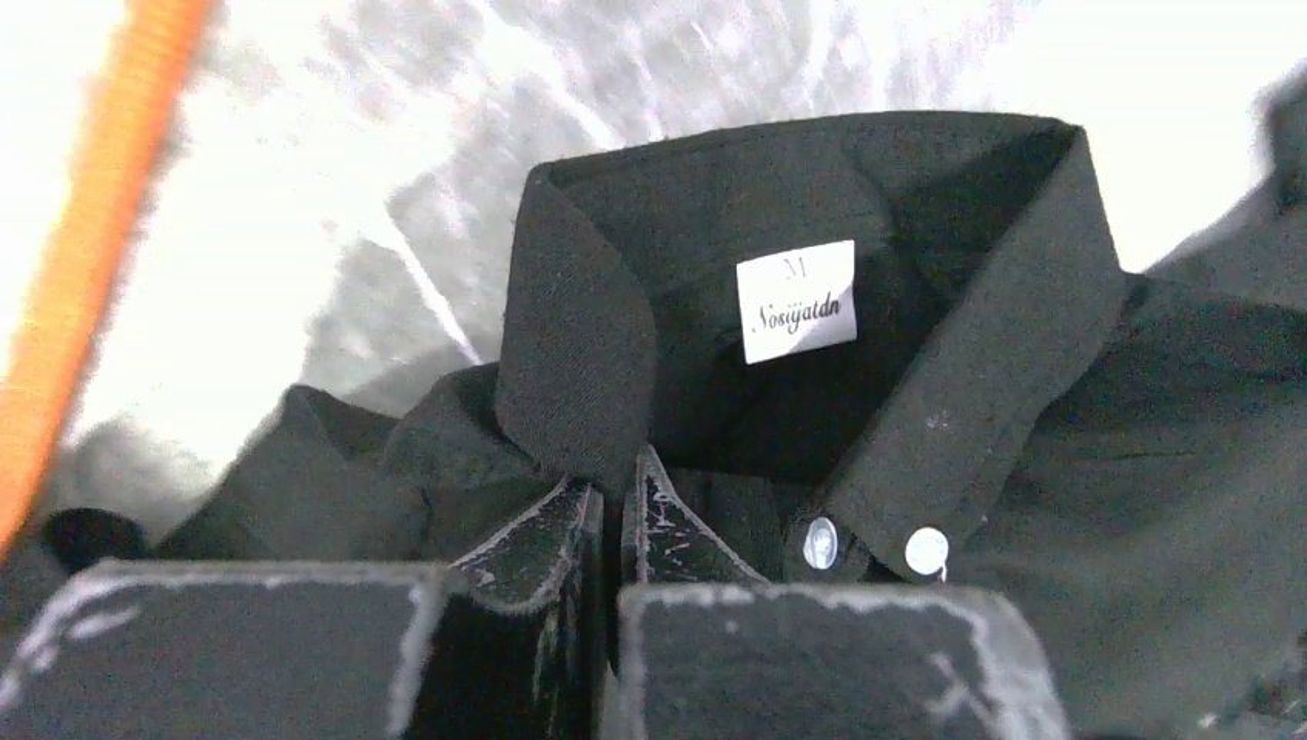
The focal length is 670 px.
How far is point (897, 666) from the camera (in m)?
0.031
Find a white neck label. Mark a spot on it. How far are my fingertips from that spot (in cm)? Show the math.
Where the fingertips would meet: at (624, 452), depth ≈ 14.9 cm
White neck label: at (794, 301), depth ≈ 17.3 cm
Forward = object depth − fingertip depth = 17.3 − 14.9 = 2.4 cm
Right of the fingertips ≈ 4.3 cm
Down from the fingertips ≈ -3.6 cm
Distance = √(forward² + right² + down²) = √(2.4² + 4.3² + (-3.6)²) = 6.1 cm
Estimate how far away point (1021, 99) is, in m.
0.281
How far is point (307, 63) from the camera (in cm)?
24.4
